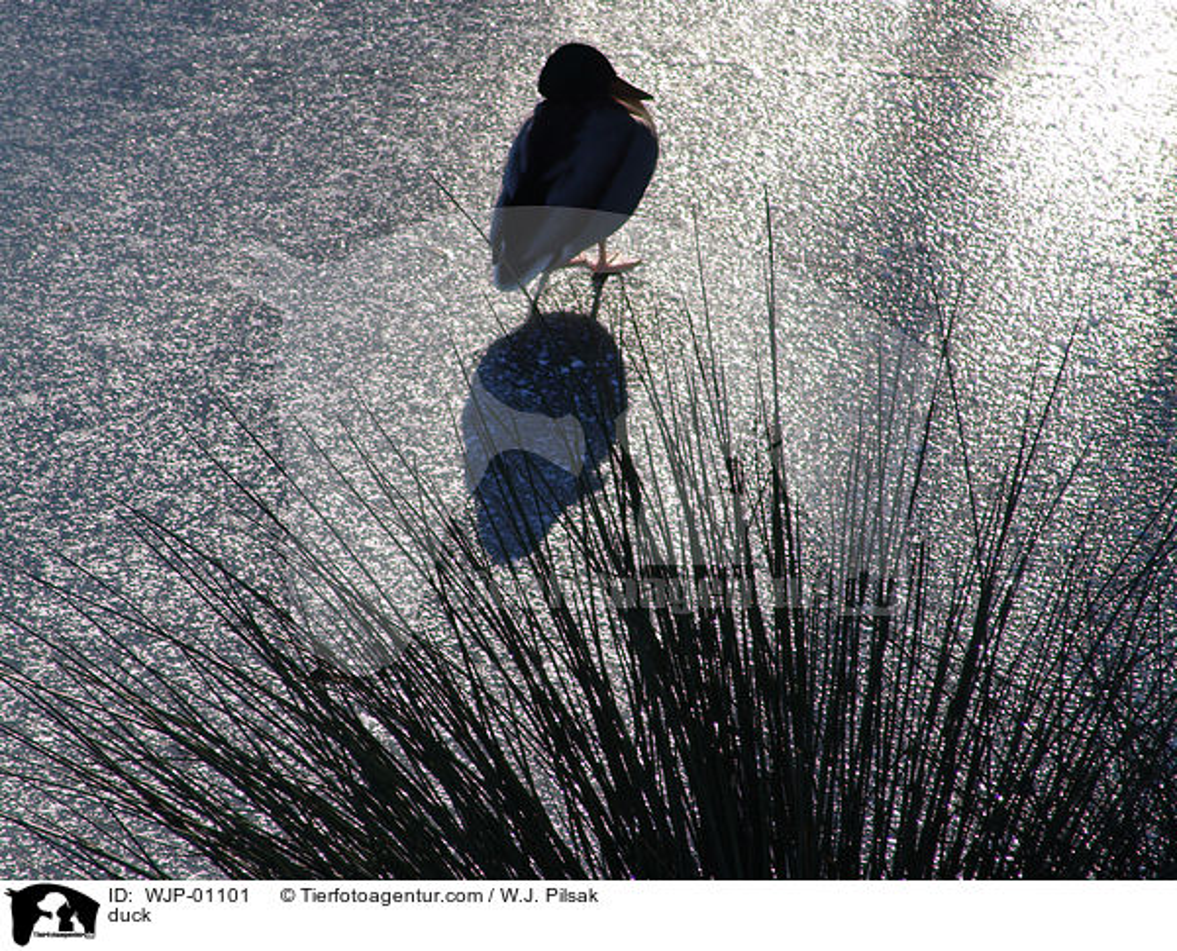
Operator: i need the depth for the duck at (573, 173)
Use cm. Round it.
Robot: Approximately 213 centimeters.
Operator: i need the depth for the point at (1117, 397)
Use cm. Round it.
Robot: Approximately 208 centimeters.
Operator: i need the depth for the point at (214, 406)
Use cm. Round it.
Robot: Approximately 206 centimeters.
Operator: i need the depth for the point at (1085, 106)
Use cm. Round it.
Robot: Approximately 249 centimeters.
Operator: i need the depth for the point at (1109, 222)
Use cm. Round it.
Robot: Approximately 230 centimeters.
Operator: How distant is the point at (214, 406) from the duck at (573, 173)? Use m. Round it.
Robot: Approximately 0.49 meters.
